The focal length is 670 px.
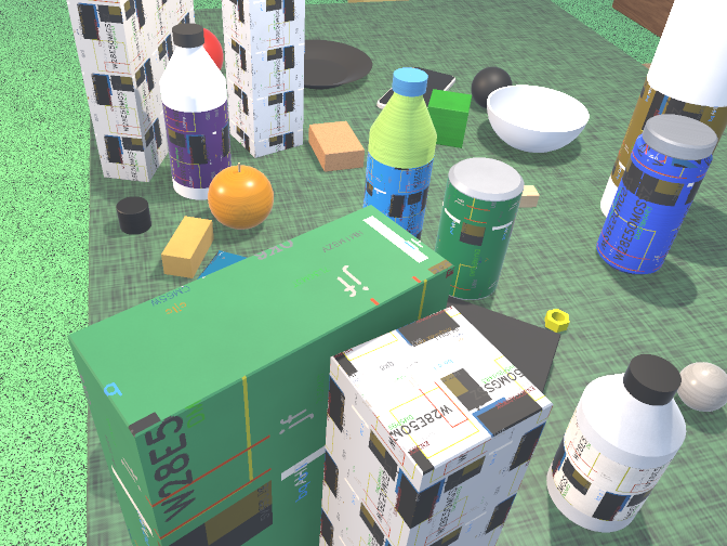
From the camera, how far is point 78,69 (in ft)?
7.604

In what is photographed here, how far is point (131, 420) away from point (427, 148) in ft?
1.340

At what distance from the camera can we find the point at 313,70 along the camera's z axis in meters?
0.996

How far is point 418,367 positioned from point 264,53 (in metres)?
0.525

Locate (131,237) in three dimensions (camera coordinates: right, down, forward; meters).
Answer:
(-0.237, -0.036, 0.674)

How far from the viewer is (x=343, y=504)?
36.3 cm

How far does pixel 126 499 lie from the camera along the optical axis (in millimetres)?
349

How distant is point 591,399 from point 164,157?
571 mm

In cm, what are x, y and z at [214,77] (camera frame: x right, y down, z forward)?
(-14.9, -19.6, 66.3)

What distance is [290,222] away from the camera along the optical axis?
71.3cm

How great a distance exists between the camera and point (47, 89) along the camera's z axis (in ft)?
7.192

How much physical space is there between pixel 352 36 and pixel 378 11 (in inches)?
5.30

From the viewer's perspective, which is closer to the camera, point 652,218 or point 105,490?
point 105,490

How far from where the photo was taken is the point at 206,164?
705 mm

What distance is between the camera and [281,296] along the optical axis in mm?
318

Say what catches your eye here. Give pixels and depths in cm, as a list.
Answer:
- plate (333, 64): 101.9 cm
- nut (559, 321): 62.6 cm
- ball (488, 83): 90.9 cm
- cylinder (133, 215): 66.2 cm

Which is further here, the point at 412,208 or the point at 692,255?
the point at 692,255

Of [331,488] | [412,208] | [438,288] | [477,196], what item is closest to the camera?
[438,288]
